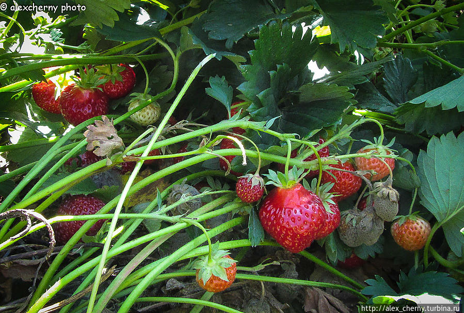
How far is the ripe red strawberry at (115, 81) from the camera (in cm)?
32.5
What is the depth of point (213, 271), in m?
0.24
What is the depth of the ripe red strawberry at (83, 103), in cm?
31.8
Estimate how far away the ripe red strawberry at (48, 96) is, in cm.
33.8
